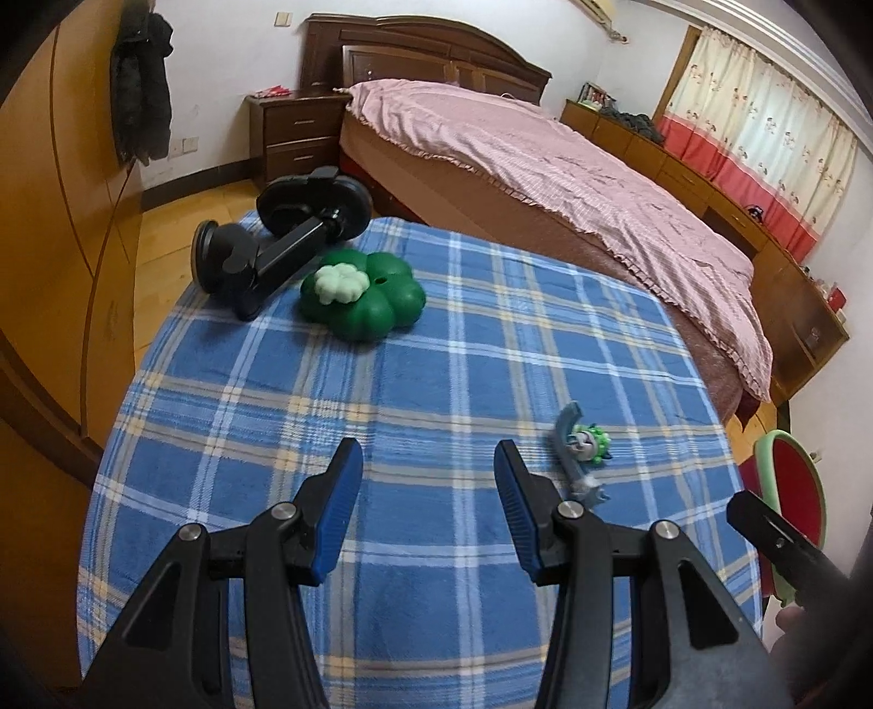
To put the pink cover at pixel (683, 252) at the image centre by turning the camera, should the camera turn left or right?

Right

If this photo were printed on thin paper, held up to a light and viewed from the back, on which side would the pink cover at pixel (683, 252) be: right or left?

Left

